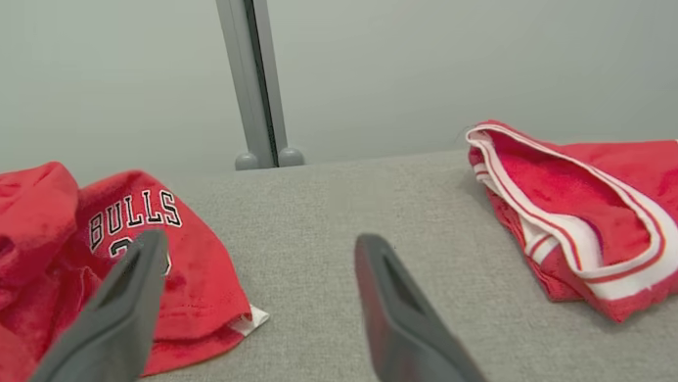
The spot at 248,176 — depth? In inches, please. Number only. 17.9
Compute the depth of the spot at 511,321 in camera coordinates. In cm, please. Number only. 26.4
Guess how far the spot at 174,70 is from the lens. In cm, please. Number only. 67.3
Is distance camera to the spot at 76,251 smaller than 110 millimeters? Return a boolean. false
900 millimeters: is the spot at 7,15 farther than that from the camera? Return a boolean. false
